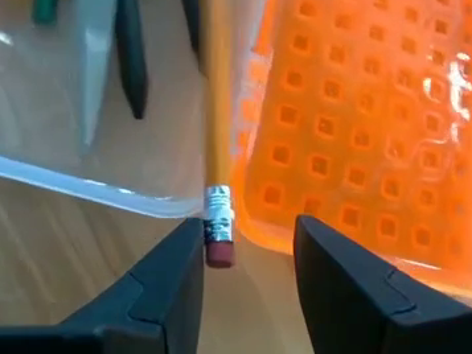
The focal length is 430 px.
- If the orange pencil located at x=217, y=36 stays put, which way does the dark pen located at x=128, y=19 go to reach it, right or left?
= right
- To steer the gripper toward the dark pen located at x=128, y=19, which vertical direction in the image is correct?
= up
